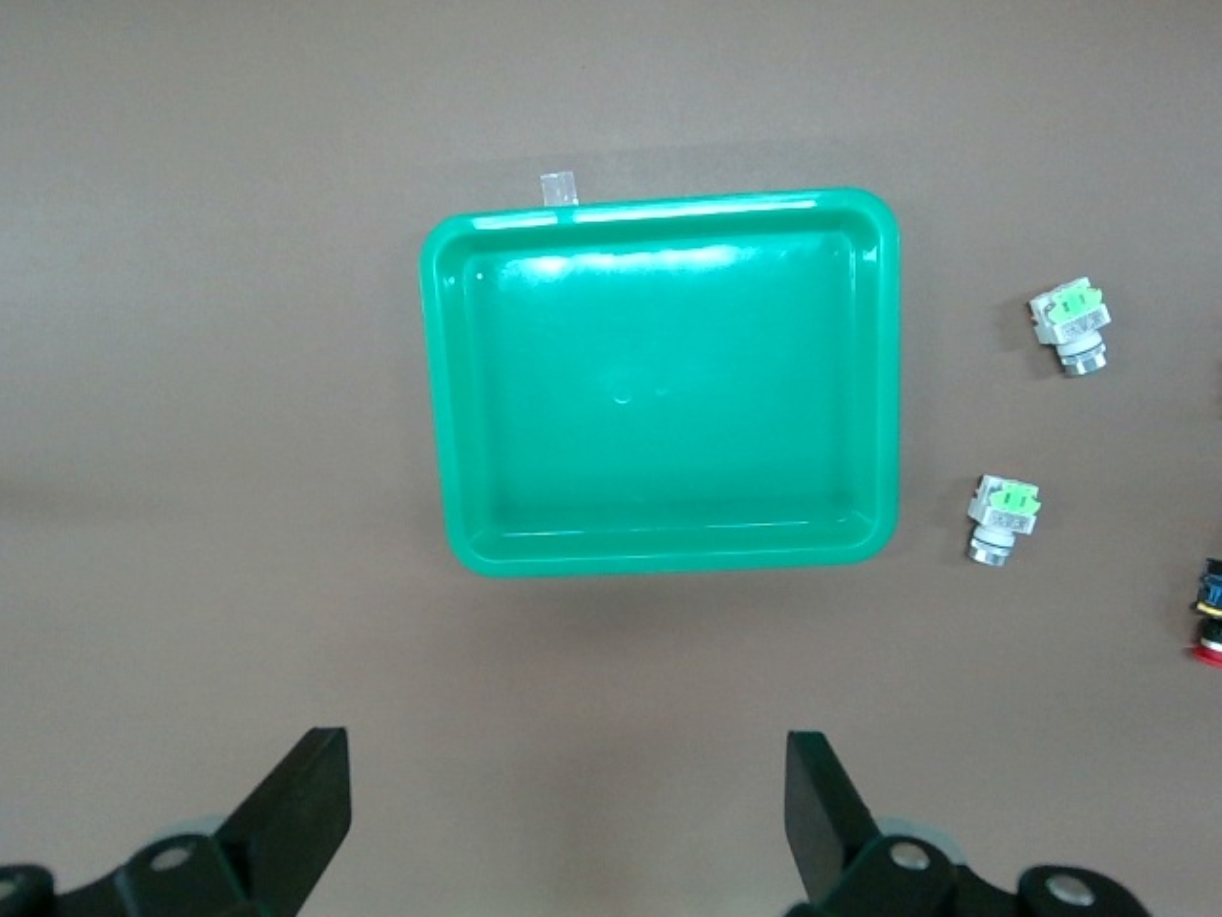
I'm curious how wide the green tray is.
0.33 metres
